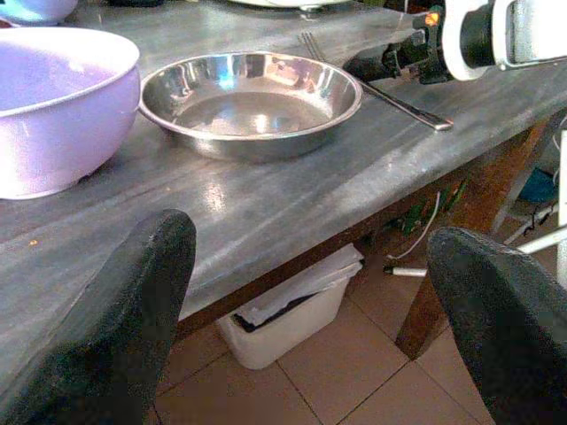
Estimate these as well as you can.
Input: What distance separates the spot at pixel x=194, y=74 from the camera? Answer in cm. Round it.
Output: about 29 centimetres
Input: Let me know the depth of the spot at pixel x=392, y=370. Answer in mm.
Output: about 868 millimetres
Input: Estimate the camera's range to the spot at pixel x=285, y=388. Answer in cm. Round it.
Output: about 83 centimetres
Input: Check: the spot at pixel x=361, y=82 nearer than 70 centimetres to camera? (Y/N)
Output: Y
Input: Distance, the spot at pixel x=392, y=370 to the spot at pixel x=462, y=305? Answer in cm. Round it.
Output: about 89 centimetres
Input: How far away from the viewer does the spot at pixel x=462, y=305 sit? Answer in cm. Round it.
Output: about 8 centimetres
